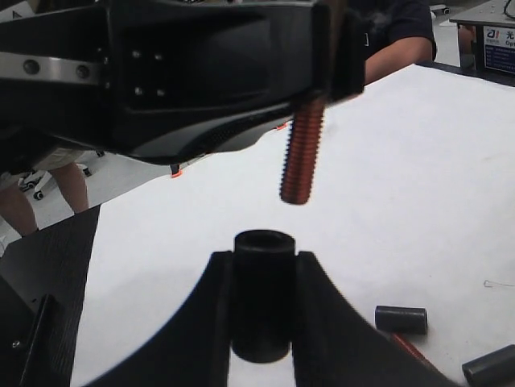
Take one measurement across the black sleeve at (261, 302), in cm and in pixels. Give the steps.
True span: about 3.6 cm
Endpoints: (257, 363), (266, 229)
Span in the image = sqrt((266 - 257)^2 + (363 - 229)^2) = 134 px
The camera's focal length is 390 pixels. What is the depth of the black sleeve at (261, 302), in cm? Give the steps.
Distance = focal length * true span / span in the image = 390 * 3.6 / 134 = 10.5 cm
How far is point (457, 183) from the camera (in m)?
0.410
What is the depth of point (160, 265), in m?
0.460
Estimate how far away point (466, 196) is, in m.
0.389
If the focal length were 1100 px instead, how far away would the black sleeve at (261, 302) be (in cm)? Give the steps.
Distance = focal length * true span / span in the image = 1100 * 3.6 / 134 = 29.6 cm
